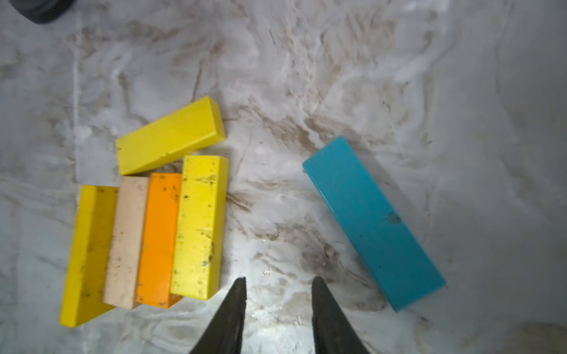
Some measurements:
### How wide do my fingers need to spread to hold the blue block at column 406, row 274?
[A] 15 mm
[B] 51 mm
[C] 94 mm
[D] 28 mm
[D]

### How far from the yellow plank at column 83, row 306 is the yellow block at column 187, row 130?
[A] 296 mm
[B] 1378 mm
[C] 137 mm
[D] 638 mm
[C]

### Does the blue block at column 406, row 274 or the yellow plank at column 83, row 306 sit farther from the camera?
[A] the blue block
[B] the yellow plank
[B]

